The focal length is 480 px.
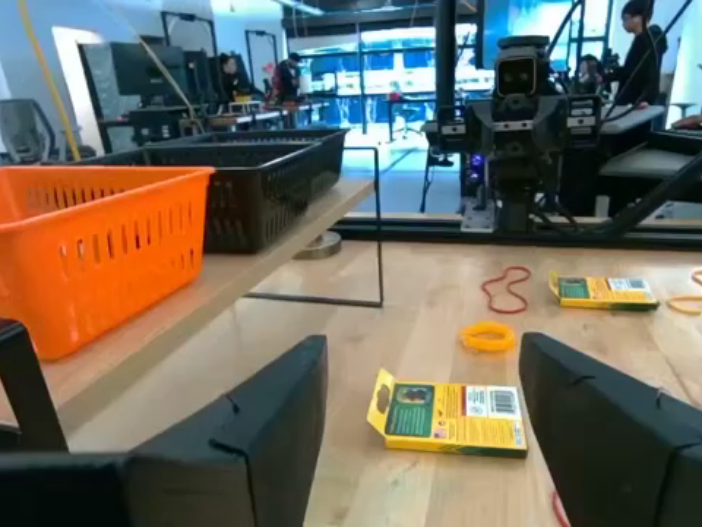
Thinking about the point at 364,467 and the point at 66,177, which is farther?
the point at 364,467

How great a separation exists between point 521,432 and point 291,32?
473.2 cm

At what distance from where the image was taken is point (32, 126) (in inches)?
202.79

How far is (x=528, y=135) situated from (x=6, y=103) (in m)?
5.941

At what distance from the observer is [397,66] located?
4.106 meters

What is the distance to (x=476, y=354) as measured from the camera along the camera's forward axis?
1.438 ft

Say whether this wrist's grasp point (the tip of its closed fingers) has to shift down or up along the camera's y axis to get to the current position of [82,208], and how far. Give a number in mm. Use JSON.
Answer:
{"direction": "up", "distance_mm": 40}

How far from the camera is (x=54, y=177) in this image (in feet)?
0.888

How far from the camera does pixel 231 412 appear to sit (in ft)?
0.230

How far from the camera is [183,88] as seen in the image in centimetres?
462.6

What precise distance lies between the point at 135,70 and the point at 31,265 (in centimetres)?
494.2

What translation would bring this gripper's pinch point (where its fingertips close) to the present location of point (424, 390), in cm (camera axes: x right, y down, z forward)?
(4.3, 8.1, 26.8)

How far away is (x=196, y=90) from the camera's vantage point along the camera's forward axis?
184.62 inches

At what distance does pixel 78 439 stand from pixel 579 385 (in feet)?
1.298

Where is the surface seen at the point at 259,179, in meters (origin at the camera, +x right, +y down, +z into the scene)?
(-0.051, -0.047, 0.271)

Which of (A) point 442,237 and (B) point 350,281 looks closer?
(B) point 350,281

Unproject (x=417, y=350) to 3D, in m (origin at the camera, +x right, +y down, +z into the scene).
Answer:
(0.064, 0.084, 0.452)

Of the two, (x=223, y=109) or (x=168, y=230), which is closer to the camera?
(x=168, y=230)

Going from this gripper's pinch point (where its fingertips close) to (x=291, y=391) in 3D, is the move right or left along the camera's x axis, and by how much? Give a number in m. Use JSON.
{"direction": "left", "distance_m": 0.026}

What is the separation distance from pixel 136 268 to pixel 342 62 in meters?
4.418

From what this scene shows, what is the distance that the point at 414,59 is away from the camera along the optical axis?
403.9 cm

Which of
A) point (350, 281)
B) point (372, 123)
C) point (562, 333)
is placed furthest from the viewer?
point (372, 123)

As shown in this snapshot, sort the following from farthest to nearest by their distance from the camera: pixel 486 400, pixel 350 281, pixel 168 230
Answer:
pixel 350 281
pixel 486 400
pixel 168 230

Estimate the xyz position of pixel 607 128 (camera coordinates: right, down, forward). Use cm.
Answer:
(53.0, -27.9, 94.7)

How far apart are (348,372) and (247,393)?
1.174 ft

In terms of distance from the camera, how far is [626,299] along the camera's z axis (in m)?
0.494

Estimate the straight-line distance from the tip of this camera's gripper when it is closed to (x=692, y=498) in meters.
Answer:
0.061
